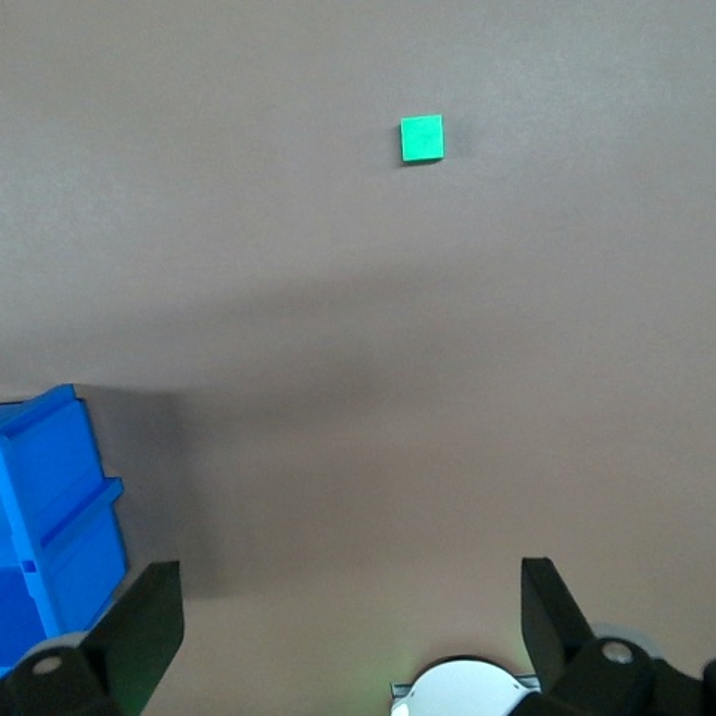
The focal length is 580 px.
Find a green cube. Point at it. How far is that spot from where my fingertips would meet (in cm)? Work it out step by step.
Where the fingertips would meet: pixel (352, 570), depth ≈ 16.4 cm
Green cube: pixel (421, 133), depth ≈ 49.8 cm
Forward = object depth − fingertip depth = 49.8 − 16.4 = 33.4 cm
Right of the fingertips ≈ 3.8 cm
Down from the fingertips ≈ -25.6 cm
Total distance = √(forward² + right² + down²) = √(33.4² + 3.8² + (-25.6)²) = 42.3 cm
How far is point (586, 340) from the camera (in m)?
0.57
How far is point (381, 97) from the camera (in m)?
0.52
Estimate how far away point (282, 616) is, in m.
0.70
